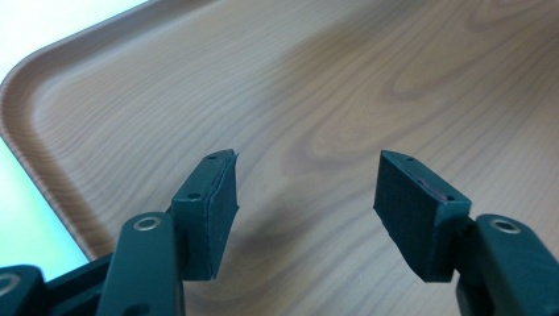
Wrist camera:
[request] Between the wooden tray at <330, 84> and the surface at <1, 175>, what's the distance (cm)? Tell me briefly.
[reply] 16.5 cm
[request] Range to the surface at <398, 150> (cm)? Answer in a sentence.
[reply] Its depth is about 16.2 cm.
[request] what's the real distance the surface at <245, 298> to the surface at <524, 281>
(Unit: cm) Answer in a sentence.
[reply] It comes to 10.3 cm.
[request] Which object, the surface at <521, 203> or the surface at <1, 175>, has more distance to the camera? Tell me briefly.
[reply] The surface at <521, 203>, by depth.
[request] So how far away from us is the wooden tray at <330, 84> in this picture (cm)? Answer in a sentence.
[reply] I'd estimate 16.9 cm.
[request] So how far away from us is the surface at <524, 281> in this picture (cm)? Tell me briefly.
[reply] Roughly 5.1 cm from the viewpoint.
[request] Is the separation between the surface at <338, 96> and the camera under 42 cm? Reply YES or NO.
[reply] YES
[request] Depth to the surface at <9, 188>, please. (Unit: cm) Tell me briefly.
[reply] Maybe 12.2 cm.
